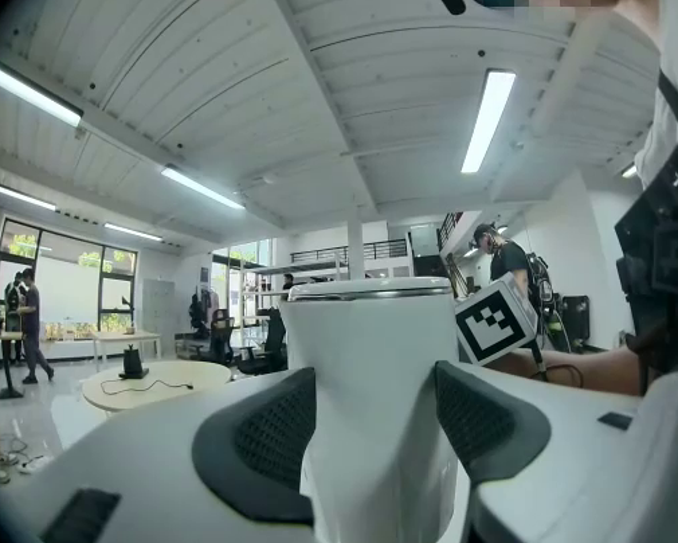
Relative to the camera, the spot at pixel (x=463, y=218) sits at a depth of 155.8 inches.
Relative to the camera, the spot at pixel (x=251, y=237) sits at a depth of 159.3 inches.
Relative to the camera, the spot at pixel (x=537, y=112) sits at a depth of 40.1 inches.
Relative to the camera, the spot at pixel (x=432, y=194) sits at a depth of 112.4 inches.
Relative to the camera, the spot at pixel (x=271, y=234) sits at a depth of 158.0 inches.
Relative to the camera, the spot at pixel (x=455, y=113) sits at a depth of 53.7 inches.
